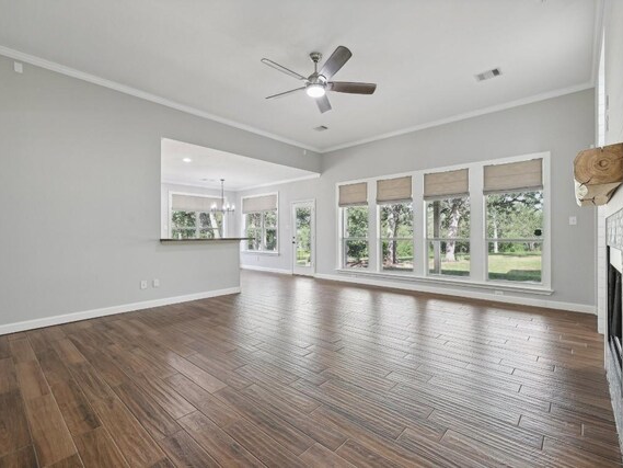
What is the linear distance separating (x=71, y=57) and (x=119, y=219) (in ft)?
6.61

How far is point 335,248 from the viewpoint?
735 centimetres

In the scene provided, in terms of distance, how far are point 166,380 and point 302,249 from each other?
6123 millimetres

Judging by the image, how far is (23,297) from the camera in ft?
11.7

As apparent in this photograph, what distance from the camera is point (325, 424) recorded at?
182cm

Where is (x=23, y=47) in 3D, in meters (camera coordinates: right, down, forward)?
(-3.22, -2.09, 3.43)

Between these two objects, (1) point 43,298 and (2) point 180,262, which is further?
(2) point 180,262

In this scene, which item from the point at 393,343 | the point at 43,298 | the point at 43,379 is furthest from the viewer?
the point at 43,298

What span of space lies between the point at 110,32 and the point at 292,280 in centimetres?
564

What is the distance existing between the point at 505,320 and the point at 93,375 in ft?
14.8

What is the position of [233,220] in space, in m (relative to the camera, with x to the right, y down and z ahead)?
(-2.69, -0.45, 10.58)

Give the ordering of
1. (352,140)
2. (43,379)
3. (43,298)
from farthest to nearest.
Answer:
(352,140) → (43,298) → (43,379)

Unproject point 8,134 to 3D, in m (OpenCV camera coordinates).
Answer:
(-3.44, -1.13, 3.48)

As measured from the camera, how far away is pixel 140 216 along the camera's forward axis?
4.53 metres

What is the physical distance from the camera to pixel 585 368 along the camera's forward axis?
2.50 m

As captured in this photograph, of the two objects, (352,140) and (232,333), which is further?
(352,140)

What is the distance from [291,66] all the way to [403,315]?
11.7ft

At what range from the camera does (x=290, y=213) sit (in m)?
8.58

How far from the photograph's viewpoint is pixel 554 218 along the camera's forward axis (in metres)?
4.56

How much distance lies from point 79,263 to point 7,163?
1348 millimetres

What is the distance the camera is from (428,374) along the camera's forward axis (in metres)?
2.43

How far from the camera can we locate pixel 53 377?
2.43 m

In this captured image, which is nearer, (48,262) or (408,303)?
(48,262)
